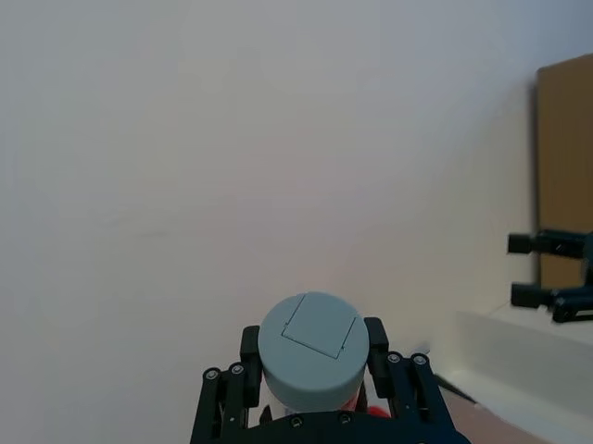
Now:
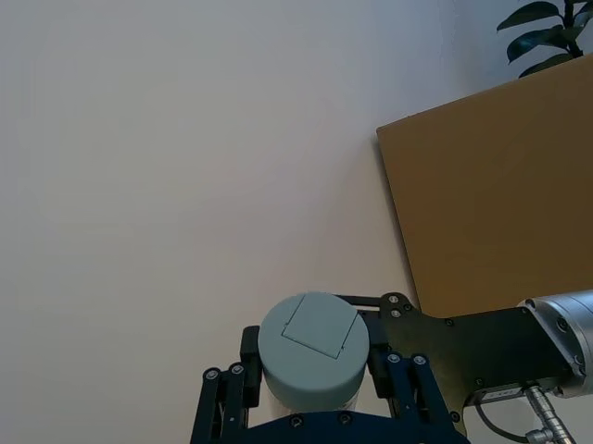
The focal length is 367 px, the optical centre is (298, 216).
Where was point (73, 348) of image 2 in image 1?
[232, 215]
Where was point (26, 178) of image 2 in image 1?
[217, 59]
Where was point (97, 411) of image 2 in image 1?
[242, 273]
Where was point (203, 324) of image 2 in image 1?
[333, 227]
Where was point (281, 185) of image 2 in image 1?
[425, 112]
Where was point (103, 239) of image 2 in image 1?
[266, 127]
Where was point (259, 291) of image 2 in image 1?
[386, 212]
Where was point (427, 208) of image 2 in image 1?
[579, 166]
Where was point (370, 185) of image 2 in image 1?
[514, 133]
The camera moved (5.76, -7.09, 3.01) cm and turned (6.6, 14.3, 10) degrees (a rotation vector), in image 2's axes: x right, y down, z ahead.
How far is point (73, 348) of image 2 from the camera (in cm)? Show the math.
Same point in image 1: (232, 215)
Lens distortion: small
Without the rotation = (232, 215) rotated by (-6.6, -14.3, -10) degrees = (135, 280)
Parallax in y = 280 - 348 = -68 px
Pixels from centre = 280 - 216 = 64 px
Depth = (focal length · move down - pixels from centre · move ahead) / parallax = (367 · (-7.09) - 64 · 3.01) / (-68) = (-2602.03 - 192.64) / (-68) = -2794.67 / (-68) = 41.1 cm
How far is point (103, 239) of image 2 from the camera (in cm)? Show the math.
Same point in image 1: (266, 127)
Lens distortion: small
Without the rotation = (266, 127) rotated by (-6.6, -14.3, -10) degrees = (159, 182)
Parallax in y = 182 - 239 = -57 px
Pixels from centre = 182 - 216 = -34 px
Depth = (focal length · move down - pixels from centre · move ahead) / parallax = (367 · (-7.09) - (-34) · 3.01) / (-57) = (-2602.03 - (-102.34)) / (-57) = -2499.69 / (-57) = 43.9 cm
